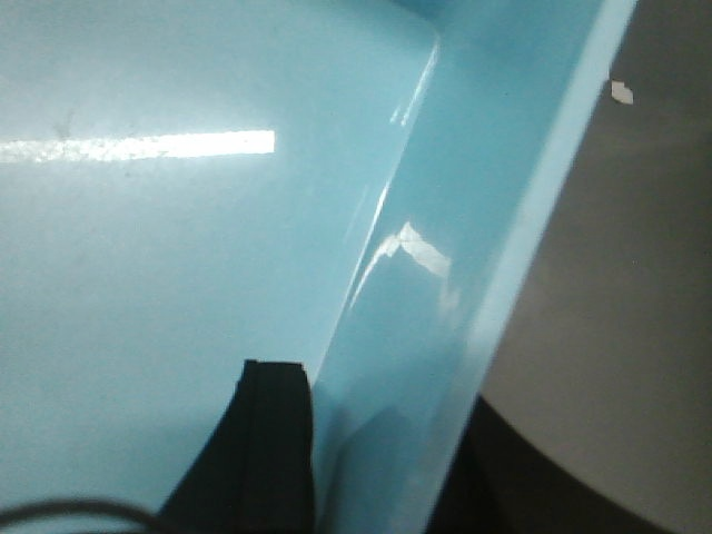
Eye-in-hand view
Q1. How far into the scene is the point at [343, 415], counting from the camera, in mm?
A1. 134 millimeters

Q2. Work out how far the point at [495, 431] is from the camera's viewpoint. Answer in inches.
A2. 3.3 inches

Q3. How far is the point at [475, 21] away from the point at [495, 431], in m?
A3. 0.114 meters

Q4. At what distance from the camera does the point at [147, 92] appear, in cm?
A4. 15.8 centimeters

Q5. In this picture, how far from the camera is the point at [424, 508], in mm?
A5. 77 millimeters

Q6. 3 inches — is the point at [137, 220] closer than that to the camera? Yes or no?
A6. no

